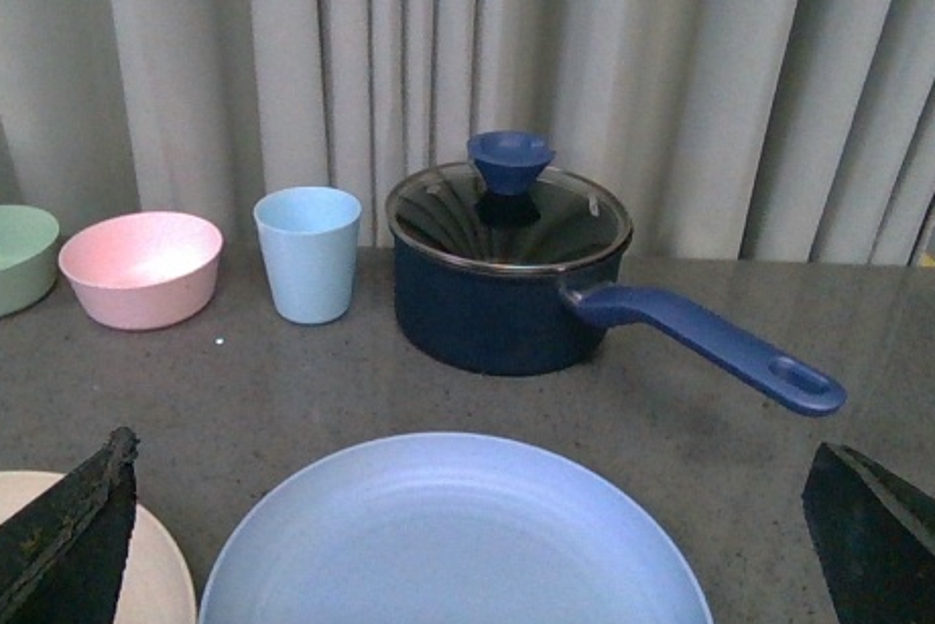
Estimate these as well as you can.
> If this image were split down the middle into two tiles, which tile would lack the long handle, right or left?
left
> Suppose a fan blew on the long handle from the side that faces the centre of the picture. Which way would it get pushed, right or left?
right
